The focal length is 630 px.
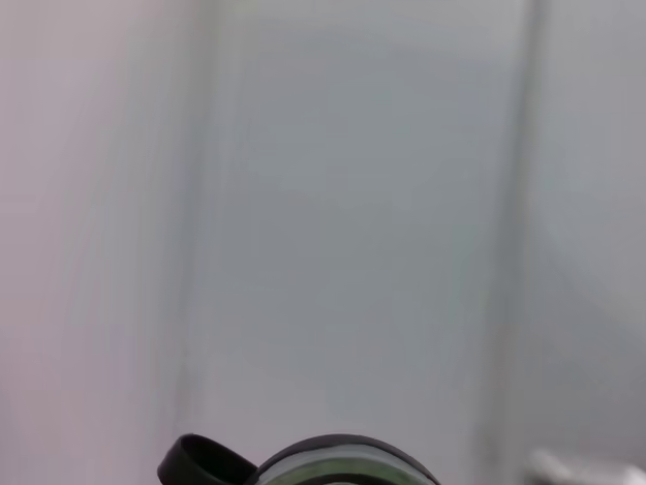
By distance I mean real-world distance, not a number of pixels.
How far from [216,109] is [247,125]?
0.097ft

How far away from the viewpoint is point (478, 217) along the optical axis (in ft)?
1.939

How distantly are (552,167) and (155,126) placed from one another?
0.364 m

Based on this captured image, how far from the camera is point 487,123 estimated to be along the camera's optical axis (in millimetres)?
586

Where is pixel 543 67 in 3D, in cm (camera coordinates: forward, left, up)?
(58.9, -20.3, 16.2)

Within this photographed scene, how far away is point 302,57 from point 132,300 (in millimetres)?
258

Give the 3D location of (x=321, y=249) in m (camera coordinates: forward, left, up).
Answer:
(0.570, 0.001, -0.007)

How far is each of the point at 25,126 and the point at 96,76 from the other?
70 mm

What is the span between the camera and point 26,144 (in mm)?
516

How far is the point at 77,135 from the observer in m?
0.524

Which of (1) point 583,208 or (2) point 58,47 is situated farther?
(1) point 583,208

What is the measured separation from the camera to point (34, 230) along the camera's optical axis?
53.2 centimetres

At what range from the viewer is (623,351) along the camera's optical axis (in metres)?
0.617

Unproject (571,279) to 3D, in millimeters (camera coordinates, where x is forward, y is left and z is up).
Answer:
(607, -237, -36)

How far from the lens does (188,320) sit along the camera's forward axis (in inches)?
21.80

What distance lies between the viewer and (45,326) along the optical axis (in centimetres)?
53.2

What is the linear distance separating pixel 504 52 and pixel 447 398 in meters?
0.326

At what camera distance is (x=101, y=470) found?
549 mm

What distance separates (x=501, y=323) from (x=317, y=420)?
0.196m
